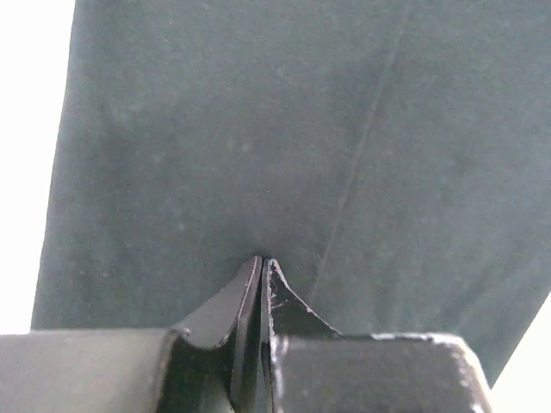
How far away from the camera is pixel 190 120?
0.130 metres

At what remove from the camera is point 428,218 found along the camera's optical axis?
160 mm

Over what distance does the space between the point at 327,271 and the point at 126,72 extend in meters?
0.117

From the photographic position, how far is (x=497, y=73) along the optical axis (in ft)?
0.477

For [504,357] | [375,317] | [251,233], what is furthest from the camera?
[504,357]

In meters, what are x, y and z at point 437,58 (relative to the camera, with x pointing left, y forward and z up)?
(-0.067, 0.142, 0.064)

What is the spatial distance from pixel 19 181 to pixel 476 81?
193mm

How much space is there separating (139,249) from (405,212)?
0.119 meters

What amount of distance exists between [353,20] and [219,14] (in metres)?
0.052

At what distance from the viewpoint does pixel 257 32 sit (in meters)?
0.126

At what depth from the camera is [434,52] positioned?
14.1cm

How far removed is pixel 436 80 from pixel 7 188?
0.179 meters

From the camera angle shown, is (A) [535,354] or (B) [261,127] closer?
(B) [261,127]

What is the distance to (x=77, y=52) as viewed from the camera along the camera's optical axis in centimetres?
11.7

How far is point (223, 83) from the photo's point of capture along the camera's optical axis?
0.128 meters

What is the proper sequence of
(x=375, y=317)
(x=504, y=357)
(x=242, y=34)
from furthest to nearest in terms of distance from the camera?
(x=504, y=357) → (x=375, y=317) → (x=242, y=34)

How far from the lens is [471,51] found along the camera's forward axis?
0.142 metres

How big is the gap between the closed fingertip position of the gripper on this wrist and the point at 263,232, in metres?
0.014

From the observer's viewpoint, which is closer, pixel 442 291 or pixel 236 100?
pixel 236 100

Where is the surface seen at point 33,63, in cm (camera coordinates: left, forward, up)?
(8.7, 11.6, 5.1)

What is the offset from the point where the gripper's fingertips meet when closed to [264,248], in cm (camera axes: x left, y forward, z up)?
(-0.1, 0.1, 0.7)

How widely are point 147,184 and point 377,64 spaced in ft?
0.349

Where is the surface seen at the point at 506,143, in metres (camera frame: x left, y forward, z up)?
(-0.106, 0.155, 0.031)

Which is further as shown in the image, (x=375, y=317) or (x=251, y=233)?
(x=375, y=317)

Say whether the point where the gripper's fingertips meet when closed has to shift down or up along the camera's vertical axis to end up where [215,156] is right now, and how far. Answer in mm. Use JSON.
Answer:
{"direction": "up", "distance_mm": 46}

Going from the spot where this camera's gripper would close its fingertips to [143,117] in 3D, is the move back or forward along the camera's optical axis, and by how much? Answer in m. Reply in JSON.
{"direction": "back", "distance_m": 0.022}

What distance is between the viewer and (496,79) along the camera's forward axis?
14.6cm
